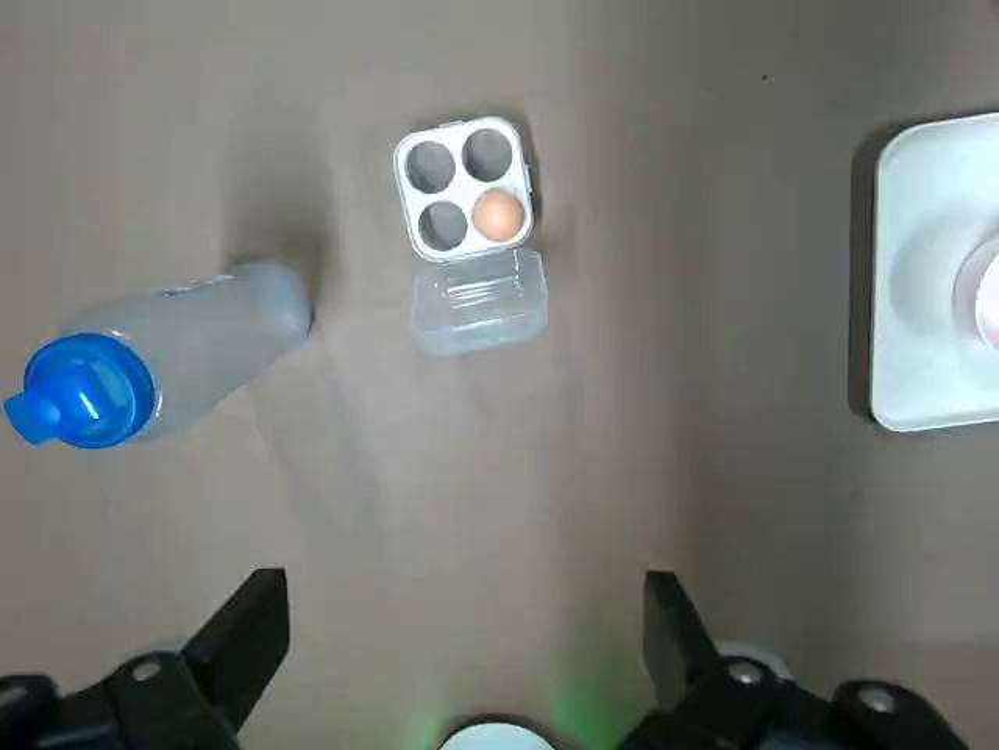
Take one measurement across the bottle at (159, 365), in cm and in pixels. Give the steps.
Physical size ≈ 8.5 cm
Edges: (140, 294), (177, 428)
Size in the image = √((177 − 140)² + (428 − 294)²) = 139 px
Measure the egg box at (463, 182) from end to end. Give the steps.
Physical size ≈ 10.4 cm
Edges: (450, 122), (480, 253)
Size in the image = √((480 − 450)² + (253 − 122)²) = 134 px
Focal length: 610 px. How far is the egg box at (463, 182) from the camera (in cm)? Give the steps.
Depth = focal length × physical size / size in the image = 610 × 10.4 / 134 = 47.3 cm
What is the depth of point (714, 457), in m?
0.58
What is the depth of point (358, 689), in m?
0.68
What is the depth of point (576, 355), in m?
0.56
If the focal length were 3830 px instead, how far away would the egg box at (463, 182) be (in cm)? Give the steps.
Depth = focal length × physical size / size in the image = 3830 × 10.4 / 134 = 297.3 cm
